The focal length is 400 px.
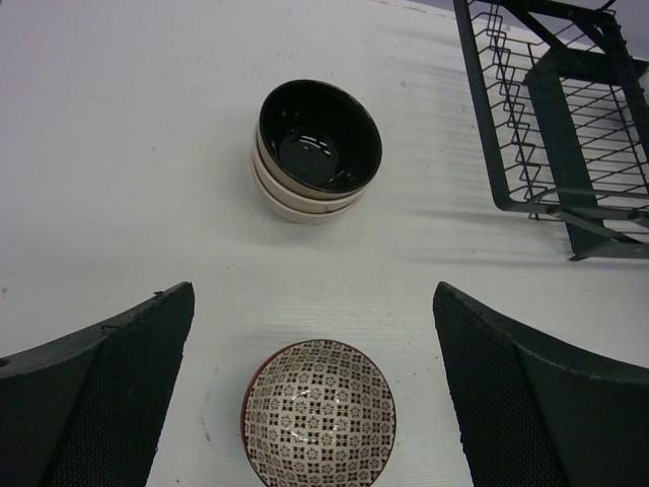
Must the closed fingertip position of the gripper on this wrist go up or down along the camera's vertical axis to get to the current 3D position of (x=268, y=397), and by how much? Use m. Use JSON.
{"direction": "down", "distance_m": 0.099}

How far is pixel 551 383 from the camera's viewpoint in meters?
0.070

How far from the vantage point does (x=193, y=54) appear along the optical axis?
46.2 cm

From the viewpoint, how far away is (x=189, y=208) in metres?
0.398

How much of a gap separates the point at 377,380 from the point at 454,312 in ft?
0.684

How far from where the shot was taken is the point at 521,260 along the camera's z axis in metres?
0.481

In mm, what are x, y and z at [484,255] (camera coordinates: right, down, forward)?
(182, 10, 470)

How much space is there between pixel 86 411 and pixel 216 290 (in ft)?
0.978

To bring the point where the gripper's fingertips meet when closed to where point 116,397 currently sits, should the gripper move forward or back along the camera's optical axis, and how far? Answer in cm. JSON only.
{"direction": "back", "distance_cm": 5.1}

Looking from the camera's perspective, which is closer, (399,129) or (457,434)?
(457,434)

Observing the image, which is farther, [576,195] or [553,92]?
[553,92]

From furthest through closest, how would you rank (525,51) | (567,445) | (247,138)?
(525,51) → (247,138) → (567,445)

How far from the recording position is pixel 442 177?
0.493 meters

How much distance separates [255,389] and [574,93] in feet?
1.984

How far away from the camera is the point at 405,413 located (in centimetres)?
38.3

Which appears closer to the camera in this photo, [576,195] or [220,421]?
[220,421]

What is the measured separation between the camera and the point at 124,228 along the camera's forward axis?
37.6 centimetres

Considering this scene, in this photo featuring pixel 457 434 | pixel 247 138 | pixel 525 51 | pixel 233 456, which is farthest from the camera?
pixel 525 51

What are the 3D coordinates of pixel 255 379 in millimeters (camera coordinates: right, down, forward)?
(-58, 101, 300)

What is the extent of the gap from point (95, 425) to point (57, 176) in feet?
1.224

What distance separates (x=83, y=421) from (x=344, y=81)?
1.621ft

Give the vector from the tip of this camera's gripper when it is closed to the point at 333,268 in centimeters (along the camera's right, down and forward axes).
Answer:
(1.0, -0.2, 26.7)

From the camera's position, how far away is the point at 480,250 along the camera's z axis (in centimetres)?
47.1

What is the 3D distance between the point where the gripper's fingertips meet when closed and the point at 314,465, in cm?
22.7

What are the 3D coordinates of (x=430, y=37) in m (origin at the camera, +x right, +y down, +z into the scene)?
(0.146, -0.307, 0.575)

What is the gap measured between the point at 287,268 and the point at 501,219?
28.0 cm

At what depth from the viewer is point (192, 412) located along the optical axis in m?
0.338
